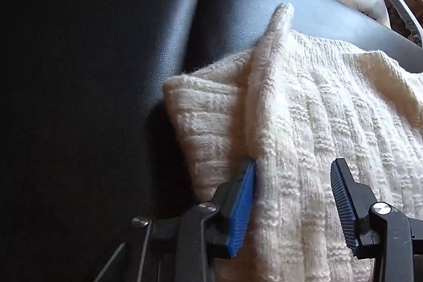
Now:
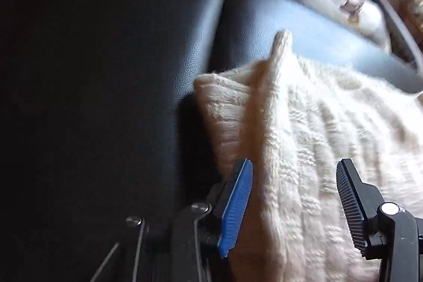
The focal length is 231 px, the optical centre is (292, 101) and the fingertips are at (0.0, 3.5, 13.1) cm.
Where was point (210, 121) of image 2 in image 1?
[182, 136]
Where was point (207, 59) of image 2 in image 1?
[184, 54]
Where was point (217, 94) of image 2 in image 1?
[188, 101]
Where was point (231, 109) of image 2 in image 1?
[205, 119]
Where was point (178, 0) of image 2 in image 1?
out of view
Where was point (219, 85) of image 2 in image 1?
[190, 89]
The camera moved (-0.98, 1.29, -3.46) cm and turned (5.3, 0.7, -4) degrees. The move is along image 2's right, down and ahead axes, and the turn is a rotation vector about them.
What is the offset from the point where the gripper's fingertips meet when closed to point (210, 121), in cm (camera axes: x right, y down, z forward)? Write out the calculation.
Match in image 1: (182, 136)
Lens distortion: too large to triangulate
Depth by eye ≈ 16.4 cm
Right of the camera ≈ -6.1 cm
Down from the camera ≈ 1.5 cm
From the fingertips = (right, down, depth) - fingertips = (-6.1, 1.5, 16.4) - (0.0, 3.5, 13.1) = (-6.1, -2.0, 3.3) cm
Between the fingers? no
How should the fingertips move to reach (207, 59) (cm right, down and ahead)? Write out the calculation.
Match in image 1: (184, 54)
Lens distortion: too large to triangulate
Depth by eye ≈ 24.3 cm
Right of the camera ≈ -9.5 cm
Down from the camera ≈ -4.6 cm
From the fingertips = (right, down, depth) - fingertips = (-9.5, -4.6, 24.3) - (0.0, 3.5, 13.1) = (-9.5, -8.1, 11.2) cm
Between the fingers? no
